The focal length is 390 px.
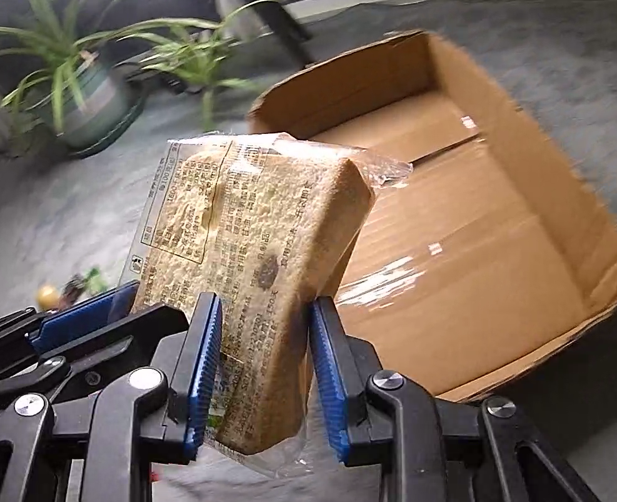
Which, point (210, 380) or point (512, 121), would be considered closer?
point (210, 380)

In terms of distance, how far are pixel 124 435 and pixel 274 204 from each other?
0.084m

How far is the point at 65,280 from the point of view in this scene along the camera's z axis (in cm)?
36.6

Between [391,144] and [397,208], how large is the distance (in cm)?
6.2

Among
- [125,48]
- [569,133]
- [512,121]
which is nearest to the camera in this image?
[512,121]

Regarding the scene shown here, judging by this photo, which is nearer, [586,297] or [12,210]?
[586,297]

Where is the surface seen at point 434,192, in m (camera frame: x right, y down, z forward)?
(0.093, -0.041, 0.272)

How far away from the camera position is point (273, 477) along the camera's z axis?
210 millimetres

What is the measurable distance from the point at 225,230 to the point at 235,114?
0.312 meters

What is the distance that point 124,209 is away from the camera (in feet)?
1.274

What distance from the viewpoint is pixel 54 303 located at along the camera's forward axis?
0.345m

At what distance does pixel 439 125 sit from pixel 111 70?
0.437 metres

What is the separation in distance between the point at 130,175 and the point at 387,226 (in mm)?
312

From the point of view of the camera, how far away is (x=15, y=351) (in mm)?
131

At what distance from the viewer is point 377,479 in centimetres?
19.5

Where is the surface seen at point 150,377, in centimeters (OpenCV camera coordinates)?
(-3.5, 3.0, 8.0)

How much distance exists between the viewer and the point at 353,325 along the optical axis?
24.6 cm

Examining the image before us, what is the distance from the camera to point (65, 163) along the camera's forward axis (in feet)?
1.651

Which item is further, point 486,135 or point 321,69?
point 321,69

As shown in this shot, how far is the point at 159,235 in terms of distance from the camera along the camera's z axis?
5.92 inches

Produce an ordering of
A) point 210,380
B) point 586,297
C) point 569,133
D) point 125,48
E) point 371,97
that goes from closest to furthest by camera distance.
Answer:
1. point 210,380
2. point 586,297
3. point 569,133
4. point 371,97
5. point 125,48

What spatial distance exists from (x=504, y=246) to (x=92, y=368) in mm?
239

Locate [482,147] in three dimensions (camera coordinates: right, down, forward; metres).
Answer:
(0.140, -0.077, 0.274)
